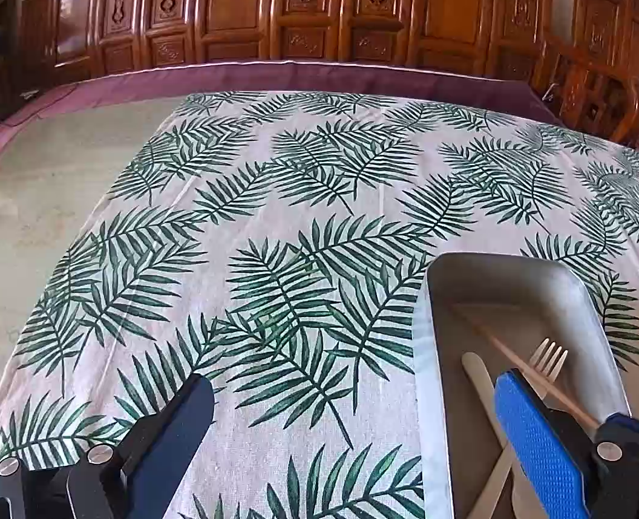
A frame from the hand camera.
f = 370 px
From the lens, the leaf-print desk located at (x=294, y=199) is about 355 millimeters away.
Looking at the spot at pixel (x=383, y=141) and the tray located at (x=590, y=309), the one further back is the spot at pixel (x=383, y=141).
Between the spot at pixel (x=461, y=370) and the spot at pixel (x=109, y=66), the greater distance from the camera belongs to the spot at pixel (x=109, y=66).
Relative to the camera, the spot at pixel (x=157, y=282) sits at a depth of 281 millimeters.
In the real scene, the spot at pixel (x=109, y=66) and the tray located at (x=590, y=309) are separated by 1538 millimeters, point to point.
